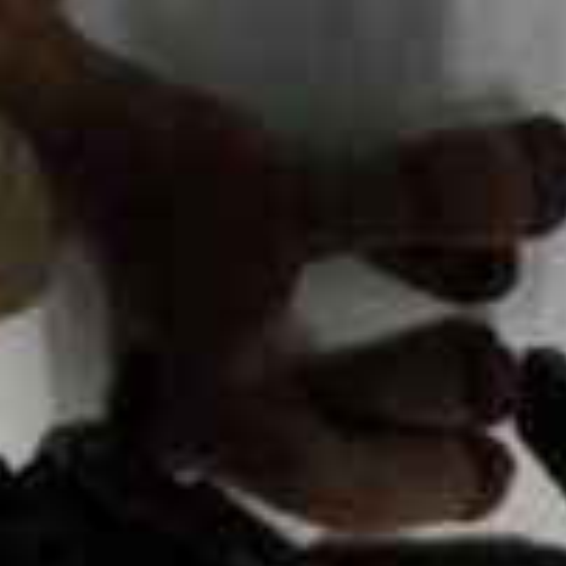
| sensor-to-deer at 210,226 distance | 15.8 cm. |
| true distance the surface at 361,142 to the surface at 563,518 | 16.4 cm. |
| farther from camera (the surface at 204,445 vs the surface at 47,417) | The surface at 47,417. |
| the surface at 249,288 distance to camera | 16.5 cm. |
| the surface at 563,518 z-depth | 26.5 cm. |
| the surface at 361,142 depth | 20.5 cm. |
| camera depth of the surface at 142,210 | 15.6 cm. |
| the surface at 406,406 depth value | 20.5 cm. |
